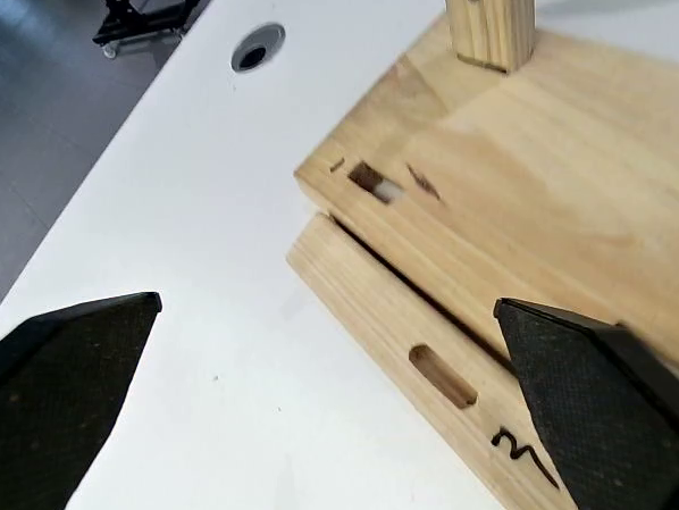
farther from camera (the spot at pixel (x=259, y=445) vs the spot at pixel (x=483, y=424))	spot at pixel (x=259, y=445)
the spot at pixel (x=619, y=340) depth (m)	0.061
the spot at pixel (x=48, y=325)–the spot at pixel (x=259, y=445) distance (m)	0.152
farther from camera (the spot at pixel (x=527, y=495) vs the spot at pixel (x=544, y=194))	spot at pixel (x=544, y=194)
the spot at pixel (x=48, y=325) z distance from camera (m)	0.062
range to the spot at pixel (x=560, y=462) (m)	0.067
